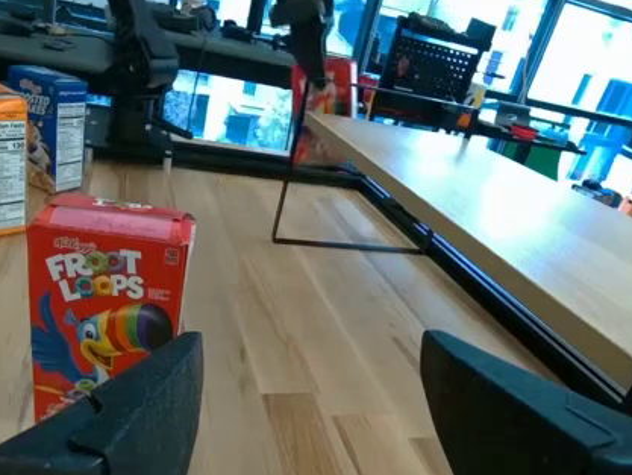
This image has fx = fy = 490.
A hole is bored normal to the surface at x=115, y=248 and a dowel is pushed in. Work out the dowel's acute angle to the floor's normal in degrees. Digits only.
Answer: 84
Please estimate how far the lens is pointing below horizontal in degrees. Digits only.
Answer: 23
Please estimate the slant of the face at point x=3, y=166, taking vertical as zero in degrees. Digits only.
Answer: 2
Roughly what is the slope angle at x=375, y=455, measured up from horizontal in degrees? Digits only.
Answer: 0
